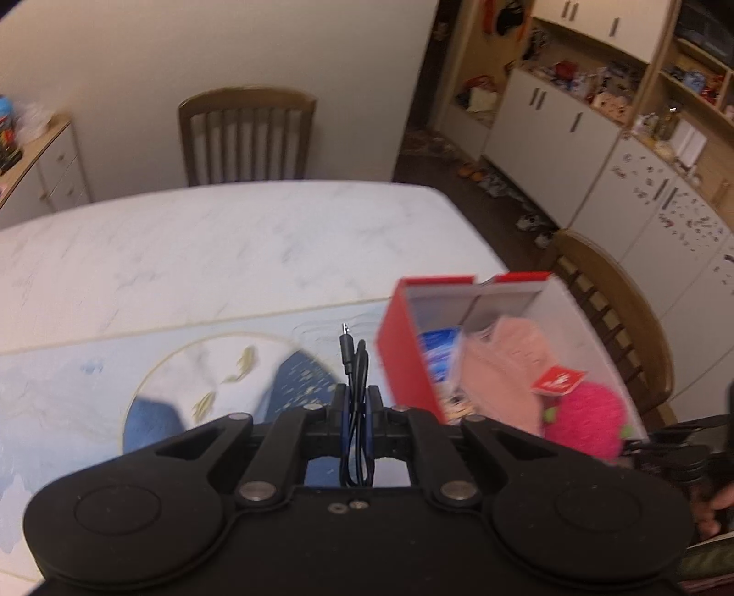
Along the camera's viewing axis, the spot at pixel [489, 339] is 36.7 centimetres out.
Relative to the camera, the spot at pixel [314, 412] sits at a depth of 10.2 centimetres.
Along the camera's viewing axis, the spot at pixel [312, 321] is 40.0 centimetres out.
From the lens, the spot at pixel [222, 107] is about 88.3 centimetres away.
Along the camera's viewing axis, the spot at pixel [153, 142] is 93.5 centimetres out.
The estimated depth of the spot at pixel [466, 99] from the camera is 248.5 centimetres.
